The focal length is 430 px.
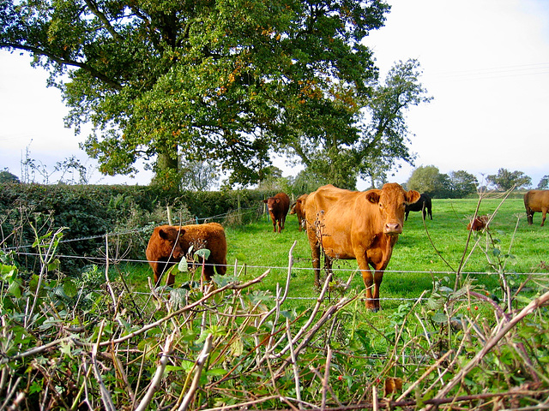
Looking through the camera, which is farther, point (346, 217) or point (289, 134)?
point (289, 134)

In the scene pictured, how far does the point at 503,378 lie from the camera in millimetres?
1189

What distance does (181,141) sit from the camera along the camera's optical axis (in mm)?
16656

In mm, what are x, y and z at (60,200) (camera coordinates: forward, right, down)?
(10242, -5109, -113)

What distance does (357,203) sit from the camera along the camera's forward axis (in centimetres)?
731

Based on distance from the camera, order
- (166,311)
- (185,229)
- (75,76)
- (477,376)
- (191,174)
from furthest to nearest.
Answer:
1. (191,174)
2. (75,76)
3. (185,229)
4. (166,311)
5. (477,376)

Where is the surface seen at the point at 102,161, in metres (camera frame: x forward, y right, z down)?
(19.25, -7.72, -1.98)

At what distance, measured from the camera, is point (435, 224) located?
21109mm

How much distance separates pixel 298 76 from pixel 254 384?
17190mm

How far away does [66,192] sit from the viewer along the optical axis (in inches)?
418

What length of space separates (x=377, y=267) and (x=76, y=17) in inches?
669

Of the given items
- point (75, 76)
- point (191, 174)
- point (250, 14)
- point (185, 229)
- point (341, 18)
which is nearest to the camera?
point (185, 229)

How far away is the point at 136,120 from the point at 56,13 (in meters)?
5.18

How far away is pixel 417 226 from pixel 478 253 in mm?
9084

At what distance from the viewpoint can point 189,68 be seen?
1636 cm

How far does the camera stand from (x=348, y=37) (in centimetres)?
2327

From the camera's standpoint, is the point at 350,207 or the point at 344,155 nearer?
the point at 350,207

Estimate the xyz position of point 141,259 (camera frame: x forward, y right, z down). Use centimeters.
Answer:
(1084, -335, 135)

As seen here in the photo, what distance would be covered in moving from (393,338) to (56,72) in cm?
2123

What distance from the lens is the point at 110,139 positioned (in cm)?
1925

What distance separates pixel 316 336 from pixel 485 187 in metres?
1.15

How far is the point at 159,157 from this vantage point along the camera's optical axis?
1967 cm
